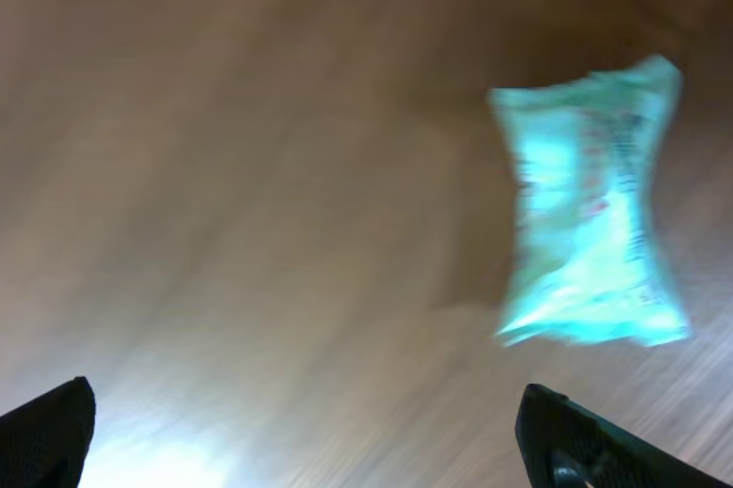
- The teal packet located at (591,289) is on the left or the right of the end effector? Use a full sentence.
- The side of the gripper that the teal packet is on is the right.
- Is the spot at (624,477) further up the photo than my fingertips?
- No.
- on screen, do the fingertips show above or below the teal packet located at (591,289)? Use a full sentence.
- The fingertips appear below the teal packet located at (591,289) in the shot.
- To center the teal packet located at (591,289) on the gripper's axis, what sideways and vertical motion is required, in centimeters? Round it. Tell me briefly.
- The gripper should go 12 cm right and 2 cm down.
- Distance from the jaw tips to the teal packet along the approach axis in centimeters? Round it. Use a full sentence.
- The remaining forward travel before the fingers are even with the teal packet is 8 cm.
